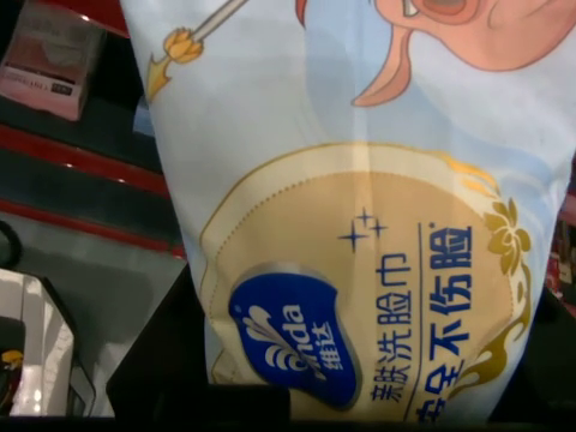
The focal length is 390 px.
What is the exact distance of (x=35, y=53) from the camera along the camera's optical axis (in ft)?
2.06

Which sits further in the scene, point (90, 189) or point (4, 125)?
point (90, 189)

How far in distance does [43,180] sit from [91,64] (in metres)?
0.43

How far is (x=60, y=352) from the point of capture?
0.94m

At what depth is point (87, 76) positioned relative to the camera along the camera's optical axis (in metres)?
0.65

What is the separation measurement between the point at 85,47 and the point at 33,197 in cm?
47.1

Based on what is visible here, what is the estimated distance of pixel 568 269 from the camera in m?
0.97

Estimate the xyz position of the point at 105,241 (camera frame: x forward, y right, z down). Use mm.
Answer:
(1105, -494, 70)

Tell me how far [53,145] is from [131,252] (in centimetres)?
51.2

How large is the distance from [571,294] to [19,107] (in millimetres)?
1237

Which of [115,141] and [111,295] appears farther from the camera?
[111,295]

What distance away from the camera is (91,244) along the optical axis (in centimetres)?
109.4

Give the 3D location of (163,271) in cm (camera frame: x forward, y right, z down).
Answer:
(114.2, -35.0, 15.8)

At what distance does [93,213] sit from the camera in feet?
3.24

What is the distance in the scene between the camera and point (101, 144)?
67.1 cm

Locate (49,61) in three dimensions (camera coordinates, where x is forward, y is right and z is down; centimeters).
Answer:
(63.1, -36.4, -23.6)

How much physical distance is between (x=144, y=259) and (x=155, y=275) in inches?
2.07

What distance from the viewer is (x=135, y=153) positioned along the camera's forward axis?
0.69m

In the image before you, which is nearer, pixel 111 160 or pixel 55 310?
pixel 111 160

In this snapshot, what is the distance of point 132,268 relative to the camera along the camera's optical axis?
1.12 metres

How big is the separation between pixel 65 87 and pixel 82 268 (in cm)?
59.9
